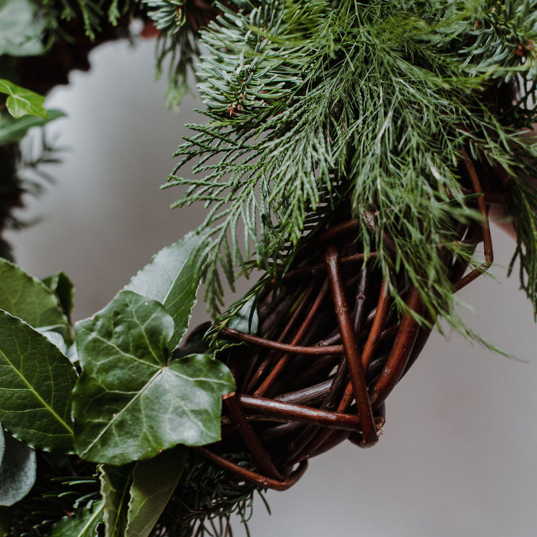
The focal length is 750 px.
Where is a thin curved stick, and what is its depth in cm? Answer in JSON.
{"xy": [350, 350], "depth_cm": 27.5}
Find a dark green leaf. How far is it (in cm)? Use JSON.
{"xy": [141, 386], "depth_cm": 28.6}
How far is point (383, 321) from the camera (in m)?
0.28
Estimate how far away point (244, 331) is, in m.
0.30
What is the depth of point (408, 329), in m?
0.28
